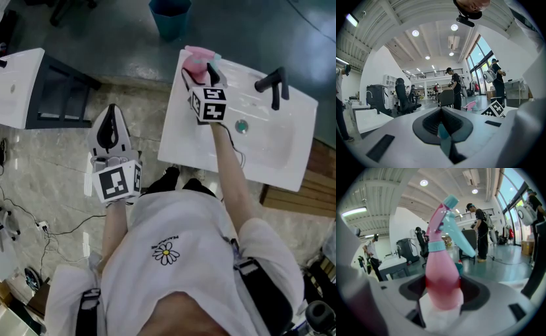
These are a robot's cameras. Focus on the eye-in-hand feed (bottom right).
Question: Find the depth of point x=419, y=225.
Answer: Roughly 3.53 m.

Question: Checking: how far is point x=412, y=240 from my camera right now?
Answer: I'd say 2.02 m.

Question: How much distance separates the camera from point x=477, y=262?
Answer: I'd say 1.14 m.

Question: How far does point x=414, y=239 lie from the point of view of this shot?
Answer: About 3.06 m from the camera.

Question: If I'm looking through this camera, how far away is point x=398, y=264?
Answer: Roughly 0.52 m from the viewpoint.

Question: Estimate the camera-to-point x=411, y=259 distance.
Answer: 1.84 m or so.

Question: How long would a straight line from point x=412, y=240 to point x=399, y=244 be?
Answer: Approximately 0.60 m.

